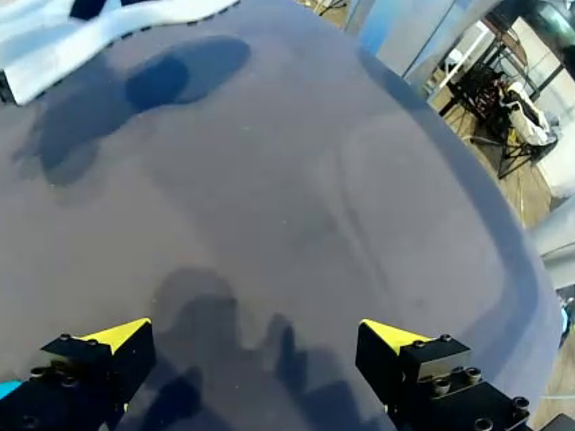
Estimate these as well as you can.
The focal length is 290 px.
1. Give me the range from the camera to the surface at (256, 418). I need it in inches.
7.7
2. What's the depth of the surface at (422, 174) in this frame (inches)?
13.3
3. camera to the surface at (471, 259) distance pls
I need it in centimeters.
31.5
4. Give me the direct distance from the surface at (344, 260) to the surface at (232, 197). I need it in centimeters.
12.1
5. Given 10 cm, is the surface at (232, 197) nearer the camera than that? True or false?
false
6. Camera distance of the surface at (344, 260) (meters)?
0.267
